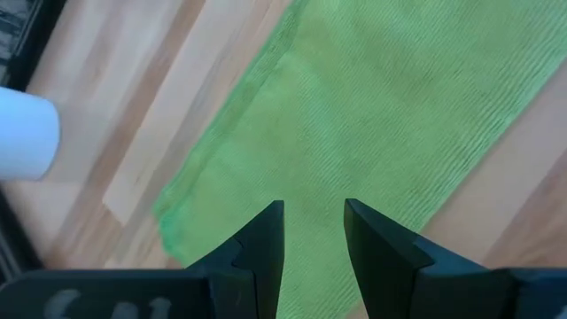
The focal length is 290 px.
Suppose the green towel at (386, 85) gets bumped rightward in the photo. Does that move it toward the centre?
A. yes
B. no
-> B.
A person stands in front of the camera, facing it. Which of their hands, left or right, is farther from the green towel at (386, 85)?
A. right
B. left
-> A.
